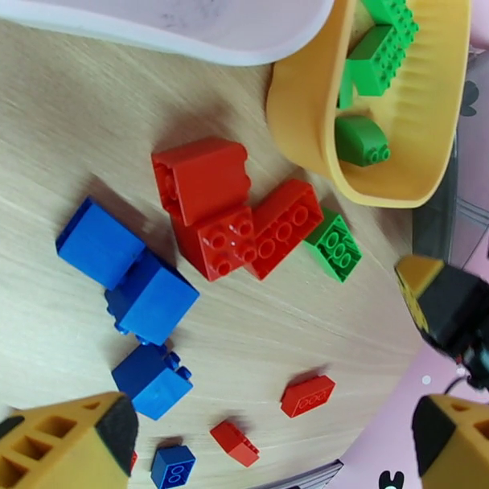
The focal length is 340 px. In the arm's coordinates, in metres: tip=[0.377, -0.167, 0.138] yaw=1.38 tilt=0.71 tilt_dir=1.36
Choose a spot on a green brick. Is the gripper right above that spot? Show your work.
Green brick: pixel (330, 243)
Where the gripper would land: (141, 273)
Offset right in the picture ~ 0.148 m
Offset up in the picture ~ -0.032 m, after correcting for the viewing angle (in raw pixels, the point is above the landing spot)
Picture right, in the arm's axes = (cos(yaw), sin(yaw)) = (cos(1.38), sin(1.38)) = (0.190, 0.982)
Picture up, in the arm's axes = (-sin(yaw), cos(yaw)) = (-0.982, 0.190)
Move = offset right * picture right + offset up * picture up = 0.148 * (0.190, 0.982) + (-0.032) * (-0.982, 0.190) = (0.060, 0.139) m
New position = tip + move = (0.377, -0.167) + (0.060, 0.139) = (0.437, -0.028) m
Distance to move = sqrt(0.060**2 + 0.139**2) = 0.151 m
Lined up (within 0.02 m)? 0.151 >= 0.02, so no
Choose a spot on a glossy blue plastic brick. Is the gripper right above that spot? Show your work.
Glossy blue plastic brick: pixel (174, 462)
Where the gripper would land: (141, 273)
Offset right in the picture ~ -0.020 m, after correcting for the viewing angle (in raw pixels, the point is right of the landing spot)
Offset up in the picture ~ -0.191 m
Picture right, in the arm's axes = (cos(yaw), sin(yaw)) = (cos(1.38), sin(1.38)) = (0.190, 0.982)
Picture up, in the arm's axes = (-sin(yaw), cos(yaw)) = (-0.982, 0.190)
Move = offset right * picture right + offset up * picture up = -0.020 * (0.190, 0.982) + (-0.191) * (-0.982, 0.190) = (0.184, -0.056) m
New position = tip + move = (0.377, -0.167) + (0.184, -0.056) = (0.561, -0.223) m
Distance to move = sqrt(0.184**2 + (-0.056)**2) = 0.192 m
Lined up (within 0.02 m)? 0.192 >= 0.02, so no
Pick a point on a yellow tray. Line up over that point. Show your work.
Yellow tray: pixel (417, 111)
Where the gripper would land: (141, 273)
Offset right in the picture ~ 0.238 m
Offset up in the picture ~ 0.074 m
Picture right, in the arm's axes = (cos(yaw), sin(yaw)) = (cos(1.38), sin(1.38)) = (0.190, 0.982)
Picture up, in the arm's axes = (-sin(yaw), cos(yaw)) = (-0.982, 0.190)
Move = offset right * picture right + offset up * picture up = 0.238 * (0.190, 0.982) + 0.074 * (-0.982, 0.190) = (-0.027, 0.248) m
New position = tip + move = (0.377, -0.167) + (-0.027, 0.248) = (0.350, 0.081) m
Distance to move = sqrt((-0.027)**2 + 0.248**2) = 0.249 m
Already lined up (within 0.02 m)? 0.249 >= 0.02, so no
